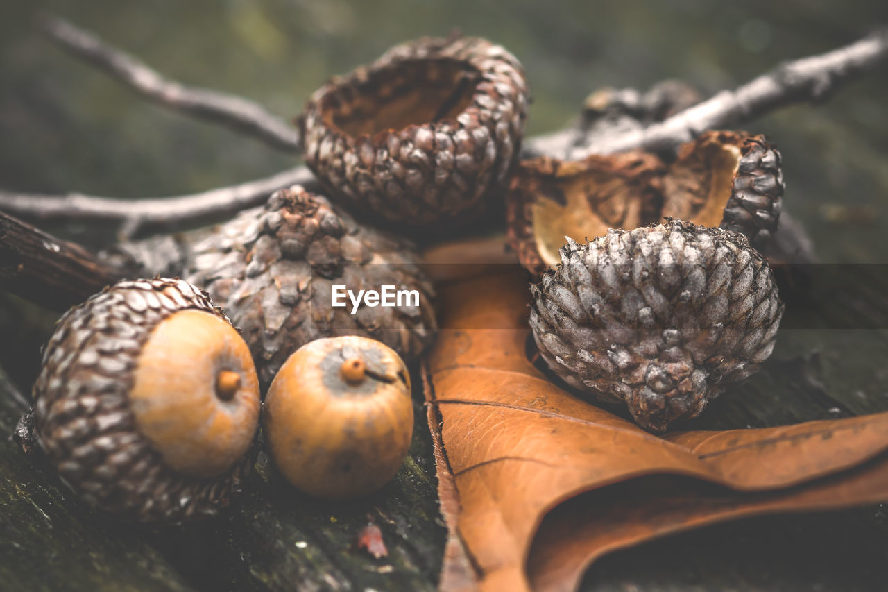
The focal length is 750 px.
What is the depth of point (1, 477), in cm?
6.1
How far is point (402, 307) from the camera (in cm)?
6.9
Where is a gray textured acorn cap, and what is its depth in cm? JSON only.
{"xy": [656, 318], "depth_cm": 5.8}
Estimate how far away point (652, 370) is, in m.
0.058
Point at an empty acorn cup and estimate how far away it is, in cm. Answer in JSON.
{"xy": [419, 130], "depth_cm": 6.8}
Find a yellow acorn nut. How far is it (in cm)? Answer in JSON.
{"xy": [148, 402], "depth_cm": 5.1}
